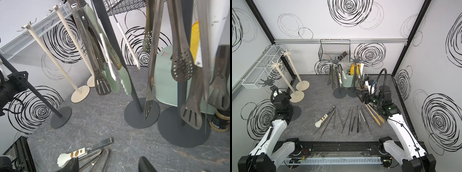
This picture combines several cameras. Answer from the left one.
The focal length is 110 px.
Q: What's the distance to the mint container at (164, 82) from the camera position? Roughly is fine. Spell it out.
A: thirty-five centimetres
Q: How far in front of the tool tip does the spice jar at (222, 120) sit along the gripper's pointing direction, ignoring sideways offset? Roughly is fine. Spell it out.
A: seventeen centimetres
